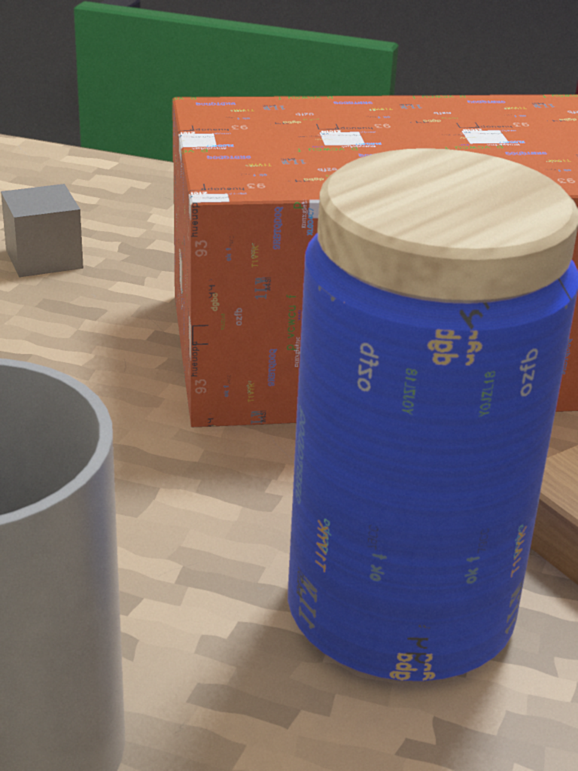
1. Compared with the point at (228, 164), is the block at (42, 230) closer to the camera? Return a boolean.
false
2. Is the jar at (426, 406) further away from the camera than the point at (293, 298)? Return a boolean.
false
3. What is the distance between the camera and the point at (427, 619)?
35.9 cm
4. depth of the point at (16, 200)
58.8 cm
